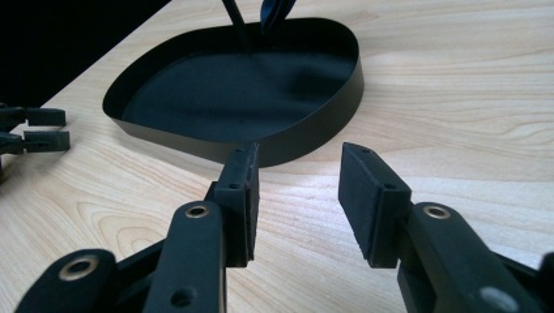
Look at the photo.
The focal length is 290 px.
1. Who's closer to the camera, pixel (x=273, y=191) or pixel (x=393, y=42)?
Pixel (x=273, y=191)
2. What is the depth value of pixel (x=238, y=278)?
0.158 metres
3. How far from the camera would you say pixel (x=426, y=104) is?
0.190 metres
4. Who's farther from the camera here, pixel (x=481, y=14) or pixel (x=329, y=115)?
Pixel (x=481, y=14)
